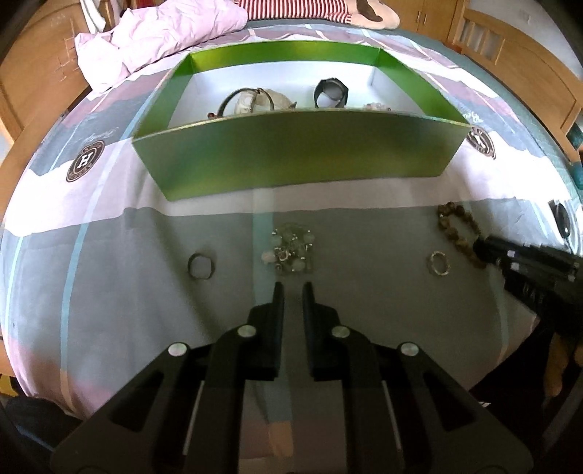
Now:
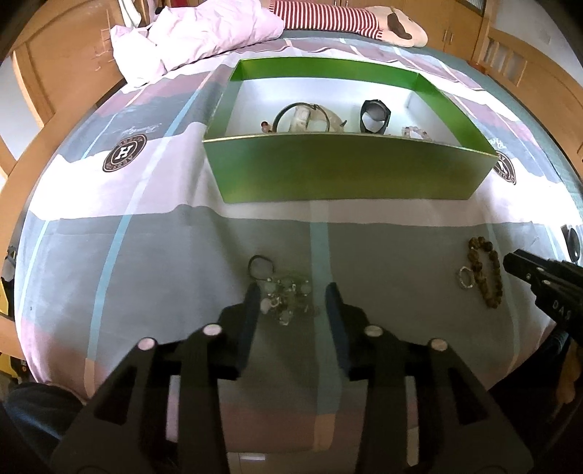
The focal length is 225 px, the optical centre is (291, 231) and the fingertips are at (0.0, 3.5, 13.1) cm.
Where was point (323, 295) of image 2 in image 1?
[272, 292]
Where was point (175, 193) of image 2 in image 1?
[123, 196]
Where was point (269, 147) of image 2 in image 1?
[206, 136]
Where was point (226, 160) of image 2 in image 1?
[162, 156]
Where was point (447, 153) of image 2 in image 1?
[411, 124]
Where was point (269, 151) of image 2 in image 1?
[206, 141]
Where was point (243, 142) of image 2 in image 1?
[176, 135]
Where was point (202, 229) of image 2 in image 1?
[143, 231]
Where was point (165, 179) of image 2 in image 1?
[117, 183]
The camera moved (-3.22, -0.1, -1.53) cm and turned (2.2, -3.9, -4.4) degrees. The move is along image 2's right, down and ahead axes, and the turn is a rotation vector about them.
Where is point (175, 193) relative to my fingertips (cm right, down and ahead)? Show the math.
Same point in image 1: (123, 196)
Lens distortion: too large to triangulate
Depth ≈ 19.7 cm
Right of the camera ≈ -11.4 cm
Down from the camera ≈ -3.8 cm
From the fingertips = (right, down, depth) - fingertips = (-11.4, -3.8, 19.7) - (0.0, 3.5, 13.1) = (-11.4, -7.3, 6.6) cm
Would closing now pinch that exact spot? no
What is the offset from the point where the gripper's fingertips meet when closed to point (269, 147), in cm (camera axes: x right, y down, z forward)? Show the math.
Same point in image 1: (206, 136)
Lens distortion: too large to triangulate
Depth ≈ 14.3 cm
Right of the camera ≈ -1.5 cm
Down from the camera ≈ -5.7 cm
From the fingertips = (right, down, depth) - fingertips = (-1.5, -5.7, 14.3) - (0.0, 3.5, 13.1) = (-1.5, -9.2, 1.2) cm
Would closing now pinch that exact spot? no
